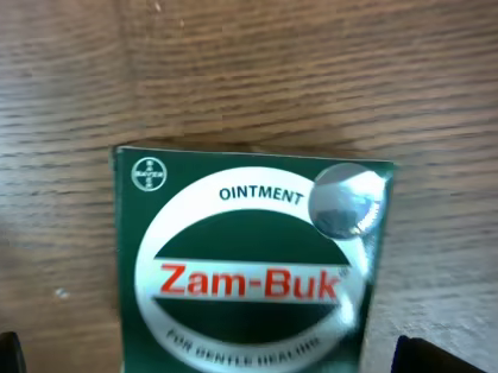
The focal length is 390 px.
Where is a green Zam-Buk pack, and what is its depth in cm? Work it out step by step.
Pixel: (250, 229)
Endpoints: (118, 264), (375, 271)
Apparent size = √((375 - 118)² + (271 - 264)²) = 257 px
Real size ≈ 6.2 cm
Depth = focal length × real size / apparent size = 390 × 6.2 / 257 = 9.4 cm
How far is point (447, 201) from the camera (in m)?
0.115
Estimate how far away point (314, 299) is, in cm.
9.3
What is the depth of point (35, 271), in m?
0.121
